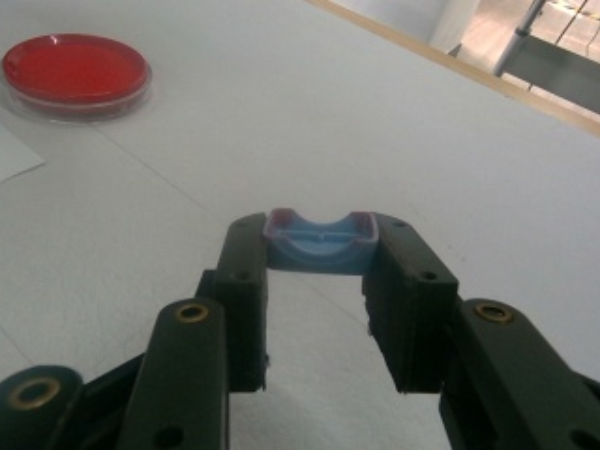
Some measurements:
Q1. Please tell me the depth of the curved hollow at (319, 240) as seen from the camera.
(A) 3.2 in
(B) 4.8 in
(C) 7.1 in
(D) 10.6 in
A1. (A) 3.2 in

Q2. So is the spot at (342, 107) further from the camera than 7.6 in, would you say?
(A) No
(B) Yes
A2. (B) Yes

Q3. which is deeper the spot at (362, 36) or the spot at (68, 347)
(A) the spot at (68, 347)
(B) the spot at (362, 36)
A3. (B) the spot at (362, 36)

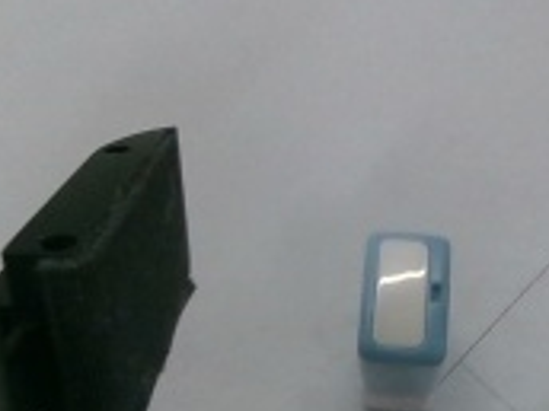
Q4. Please tell me the depth of the small blue-and-white block at (403, 320) as seen from the camera.
(A) 2.1 in
(B) 4.3 in
A4. (B) 4.3 in

Q5. So is the spot at (384, 23) further from the camera than 10 in, would you say?
(A) No
(B) Yes
A5. (A) No

Q6. which is deeper the spot at (113, 81) or the spot at (378, 364)
(A) the spot at (113, 81)
(B) the spot at (378, 364)
A6. (A) the spot at (113, 81)

